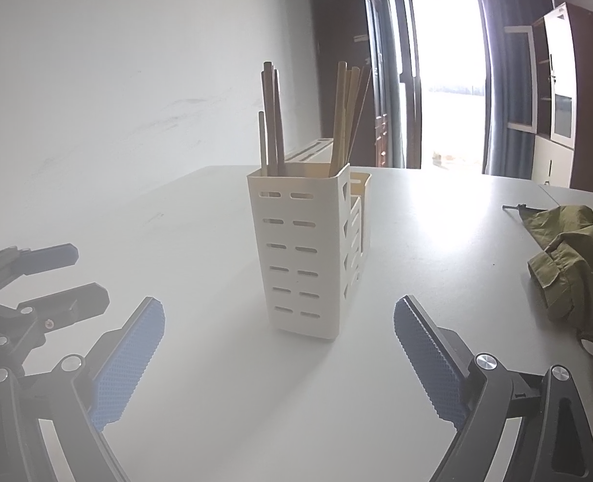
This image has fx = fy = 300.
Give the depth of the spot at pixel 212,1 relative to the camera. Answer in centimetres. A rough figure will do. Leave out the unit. 100
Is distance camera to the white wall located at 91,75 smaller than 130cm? yes
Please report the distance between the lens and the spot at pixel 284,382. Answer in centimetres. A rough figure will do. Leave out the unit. 25
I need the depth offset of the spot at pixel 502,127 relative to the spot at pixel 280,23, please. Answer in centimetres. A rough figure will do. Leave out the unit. 82
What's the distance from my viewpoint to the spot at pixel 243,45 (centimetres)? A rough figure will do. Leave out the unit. 127
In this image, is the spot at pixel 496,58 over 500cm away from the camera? no
